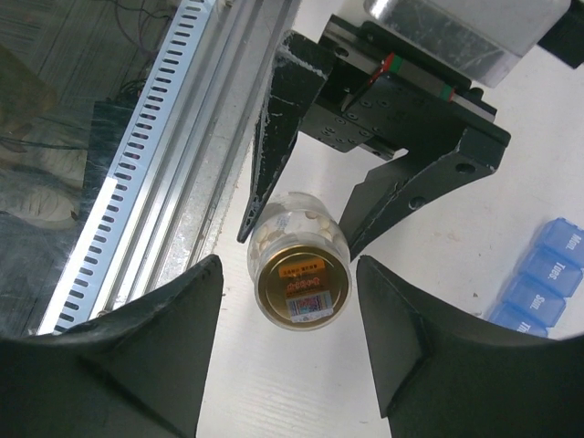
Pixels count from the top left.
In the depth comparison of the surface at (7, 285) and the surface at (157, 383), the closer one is the surface at (157, 383).
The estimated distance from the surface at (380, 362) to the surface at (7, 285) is 366 millimeters.
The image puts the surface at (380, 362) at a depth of 114 millimeters.
